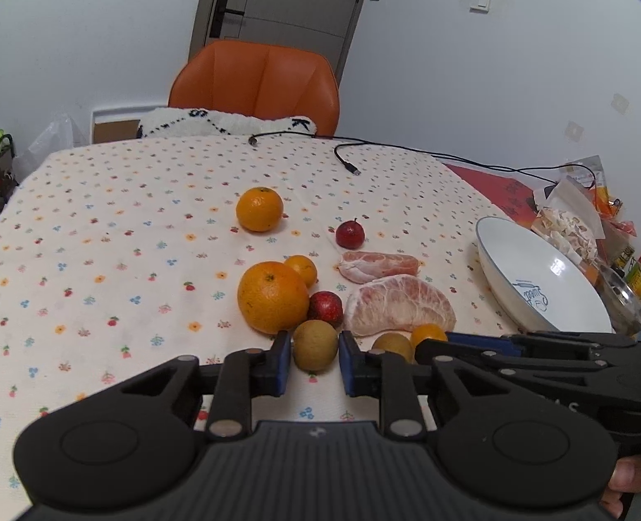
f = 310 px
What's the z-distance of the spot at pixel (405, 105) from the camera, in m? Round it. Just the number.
1.25
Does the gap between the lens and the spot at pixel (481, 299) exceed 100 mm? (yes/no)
yes
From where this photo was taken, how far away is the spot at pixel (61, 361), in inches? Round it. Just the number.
5
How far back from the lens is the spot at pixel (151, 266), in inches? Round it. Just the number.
8
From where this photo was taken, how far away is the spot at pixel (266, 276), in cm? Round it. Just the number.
17
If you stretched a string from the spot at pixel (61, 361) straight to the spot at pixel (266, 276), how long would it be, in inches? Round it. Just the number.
5
